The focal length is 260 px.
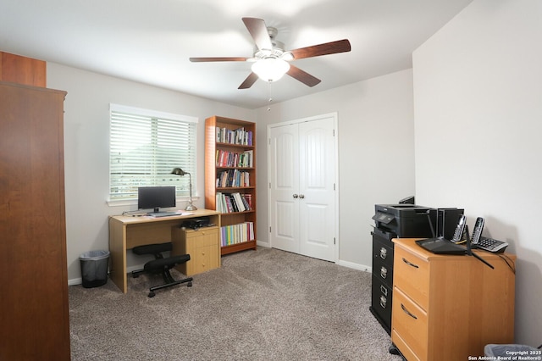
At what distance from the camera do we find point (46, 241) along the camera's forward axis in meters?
1.41

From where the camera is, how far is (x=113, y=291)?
273 centimetres

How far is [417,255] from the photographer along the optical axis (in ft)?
5.00

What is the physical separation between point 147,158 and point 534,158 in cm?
369

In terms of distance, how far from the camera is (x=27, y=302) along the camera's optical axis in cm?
135

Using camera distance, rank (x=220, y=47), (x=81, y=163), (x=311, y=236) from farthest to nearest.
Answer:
1. (x=311, y=236)
2. (x=81, y=163)
3. (x=220, y=47)

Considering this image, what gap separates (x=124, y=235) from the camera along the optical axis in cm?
272

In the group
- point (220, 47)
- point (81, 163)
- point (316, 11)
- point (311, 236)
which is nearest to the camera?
point (316, 11)

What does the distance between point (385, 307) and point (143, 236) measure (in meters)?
2.88

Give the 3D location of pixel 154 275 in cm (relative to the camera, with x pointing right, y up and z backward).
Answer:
(-142, -116, -317)

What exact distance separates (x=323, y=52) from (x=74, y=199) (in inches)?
118

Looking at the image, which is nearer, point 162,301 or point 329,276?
point 162,301

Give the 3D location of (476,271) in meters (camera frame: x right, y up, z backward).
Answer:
(1.11, -0.49, -1.41)

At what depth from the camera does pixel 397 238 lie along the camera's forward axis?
6.14ft

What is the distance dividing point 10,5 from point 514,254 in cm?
366

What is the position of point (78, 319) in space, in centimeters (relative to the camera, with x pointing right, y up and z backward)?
(-161, -116, -217)

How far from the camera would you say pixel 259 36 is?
1774mm

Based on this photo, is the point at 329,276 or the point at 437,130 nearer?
the point at 437,130

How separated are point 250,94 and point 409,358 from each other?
345 cm

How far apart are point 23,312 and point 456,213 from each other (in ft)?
8.36

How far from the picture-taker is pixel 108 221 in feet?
10.2

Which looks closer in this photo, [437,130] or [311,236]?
[437,130]

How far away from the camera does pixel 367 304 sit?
7.98ft
